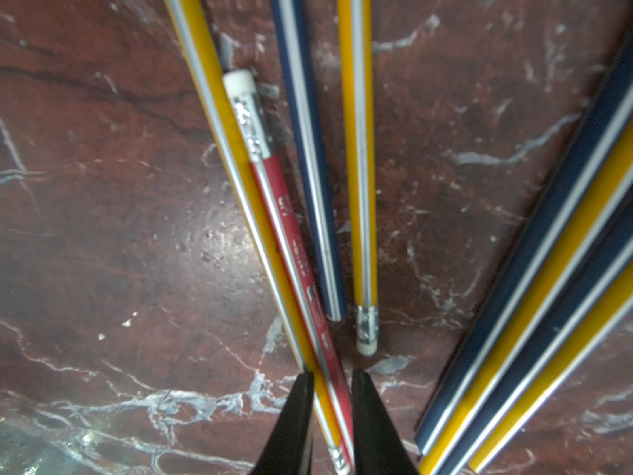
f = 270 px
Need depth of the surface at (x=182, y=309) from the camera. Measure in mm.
102 mm.
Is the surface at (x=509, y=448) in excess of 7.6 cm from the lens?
Yes.
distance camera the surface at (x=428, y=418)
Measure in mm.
102 mm.
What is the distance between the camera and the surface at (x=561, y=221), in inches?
2.6 in.
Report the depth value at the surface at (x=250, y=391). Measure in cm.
11.5 cm.
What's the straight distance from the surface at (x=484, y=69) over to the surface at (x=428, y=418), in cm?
11.1 cm.
